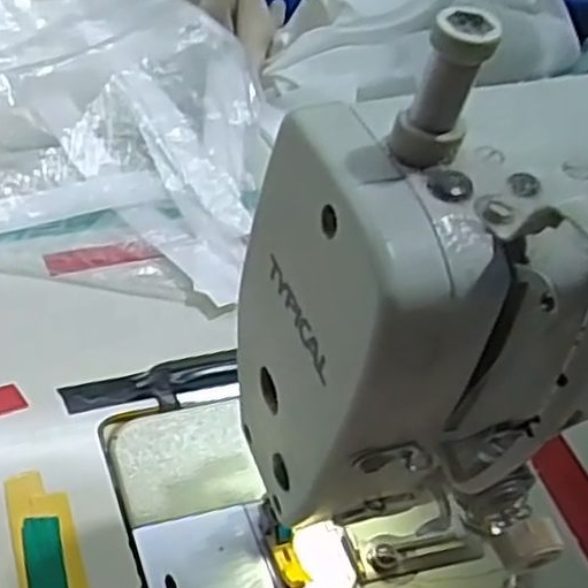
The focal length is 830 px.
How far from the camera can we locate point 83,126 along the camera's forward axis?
0.526 m

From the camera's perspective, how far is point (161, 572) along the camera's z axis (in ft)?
1.186

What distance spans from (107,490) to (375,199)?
0.231m

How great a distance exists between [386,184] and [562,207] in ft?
0.144

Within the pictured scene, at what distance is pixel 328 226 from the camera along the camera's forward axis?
0.747 feet

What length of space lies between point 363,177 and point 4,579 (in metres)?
0.245

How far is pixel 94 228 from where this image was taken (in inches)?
19.18

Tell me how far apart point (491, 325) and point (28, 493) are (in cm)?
24.5

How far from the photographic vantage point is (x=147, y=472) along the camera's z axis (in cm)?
39.6

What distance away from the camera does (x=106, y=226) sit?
1.605 feet

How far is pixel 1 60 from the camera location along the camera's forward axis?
541 millimetres

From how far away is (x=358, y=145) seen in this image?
0.232m

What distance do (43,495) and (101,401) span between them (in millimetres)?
63

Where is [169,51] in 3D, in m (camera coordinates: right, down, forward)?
(-0.084, -0.159, 0.562)

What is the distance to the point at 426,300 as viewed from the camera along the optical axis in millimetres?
209

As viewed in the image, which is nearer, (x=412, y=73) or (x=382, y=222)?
(x=382, y=222)

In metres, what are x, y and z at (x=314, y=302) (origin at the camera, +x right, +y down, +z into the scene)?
(0.005, 0.003, 0.241)

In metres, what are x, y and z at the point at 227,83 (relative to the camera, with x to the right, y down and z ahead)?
(-0.046, -0.136, 0.561)

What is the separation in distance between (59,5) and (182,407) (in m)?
0.311
